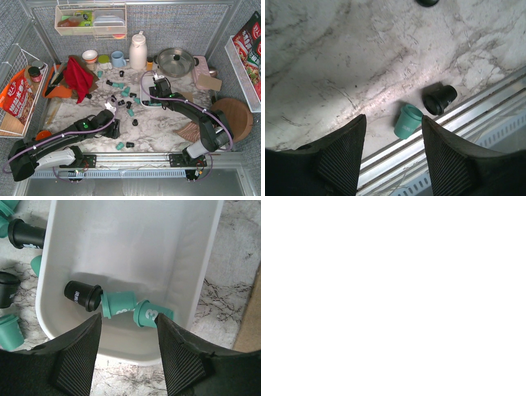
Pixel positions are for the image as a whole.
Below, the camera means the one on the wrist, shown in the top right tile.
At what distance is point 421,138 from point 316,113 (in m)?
0.167

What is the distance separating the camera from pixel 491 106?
0.968 ft

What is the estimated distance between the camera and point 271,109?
0.613ft

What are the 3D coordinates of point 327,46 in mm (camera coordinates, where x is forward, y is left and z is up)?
(185, 79, 61)

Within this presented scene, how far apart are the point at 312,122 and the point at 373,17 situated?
0.503ft

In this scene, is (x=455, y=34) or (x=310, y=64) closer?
(x=310, y=64)

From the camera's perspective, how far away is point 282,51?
174 mm

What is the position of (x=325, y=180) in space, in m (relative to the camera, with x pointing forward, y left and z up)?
(0.064, 0.028, -0.033)

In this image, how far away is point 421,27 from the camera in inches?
8.31

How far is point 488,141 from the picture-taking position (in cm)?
32.0

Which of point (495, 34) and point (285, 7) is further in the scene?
point (495, 34)

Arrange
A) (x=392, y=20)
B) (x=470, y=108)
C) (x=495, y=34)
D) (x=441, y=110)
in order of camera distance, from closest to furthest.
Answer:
(x=392, y=20) < (x=441, y=110) < (x=495, y=34) < (x=470, y=108)

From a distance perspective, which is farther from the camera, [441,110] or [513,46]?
[513,46]

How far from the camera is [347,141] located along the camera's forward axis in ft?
0.295

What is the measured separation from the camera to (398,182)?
0.916 feet

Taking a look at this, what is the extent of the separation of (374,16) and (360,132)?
0.142m

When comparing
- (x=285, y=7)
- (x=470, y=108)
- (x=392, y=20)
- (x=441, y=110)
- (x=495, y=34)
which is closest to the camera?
(x=285, y=7)

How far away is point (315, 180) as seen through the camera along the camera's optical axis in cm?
5.9

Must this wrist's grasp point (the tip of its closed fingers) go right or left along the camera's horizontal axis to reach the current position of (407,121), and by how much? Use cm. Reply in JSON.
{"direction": "right", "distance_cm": 2.3}

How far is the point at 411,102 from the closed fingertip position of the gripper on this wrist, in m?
0.097

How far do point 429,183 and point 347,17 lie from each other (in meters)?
0.311

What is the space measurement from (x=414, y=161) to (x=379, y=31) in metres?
0.217

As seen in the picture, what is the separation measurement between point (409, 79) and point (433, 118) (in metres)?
0.080

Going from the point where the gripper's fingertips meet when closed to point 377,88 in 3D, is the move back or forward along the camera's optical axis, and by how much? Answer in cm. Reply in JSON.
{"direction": "forward", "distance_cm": 6.8}

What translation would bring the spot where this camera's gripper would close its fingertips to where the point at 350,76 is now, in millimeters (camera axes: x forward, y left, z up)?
(53, 51, 45)

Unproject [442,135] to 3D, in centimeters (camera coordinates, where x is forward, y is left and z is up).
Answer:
(9.5, -2.8, -2.2)

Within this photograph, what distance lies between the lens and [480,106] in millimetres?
285
